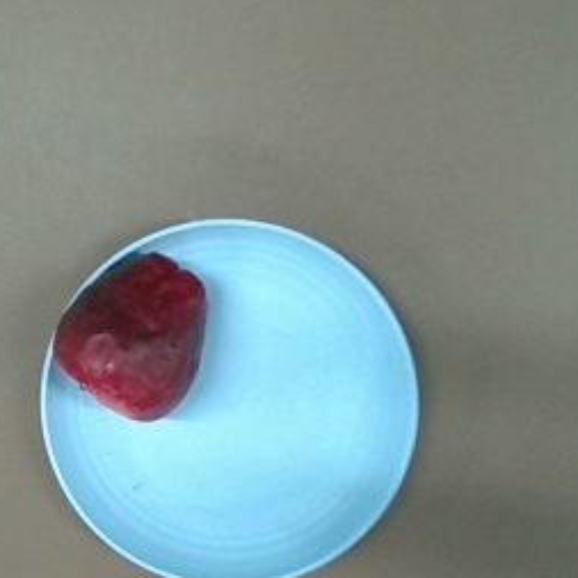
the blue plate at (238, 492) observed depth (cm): 50
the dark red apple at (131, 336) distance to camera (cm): 41
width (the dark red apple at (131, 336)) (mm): 67
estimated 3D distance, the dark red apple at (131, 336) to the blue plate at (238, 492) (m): 0.13
